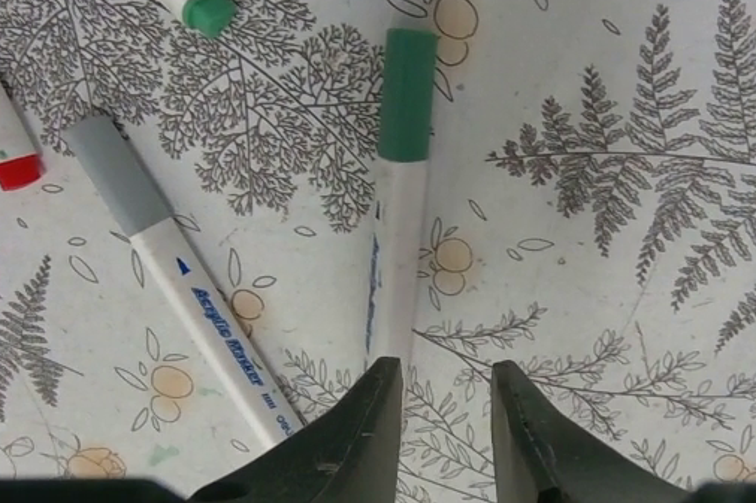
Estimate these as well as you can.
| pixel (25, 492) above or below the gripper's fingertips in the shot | Below. |
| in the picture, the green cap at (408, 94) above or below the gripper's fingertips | Above. |
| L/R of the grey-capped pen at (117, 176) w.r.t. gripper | Left. |
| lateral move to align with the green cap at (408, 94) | Left: 0.9 centimetres. |
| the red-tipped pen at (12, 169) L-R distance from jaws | Left: 11.3 centimetres. |
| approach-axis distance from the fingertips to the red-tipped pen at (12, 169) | 5.0 centimetres. |
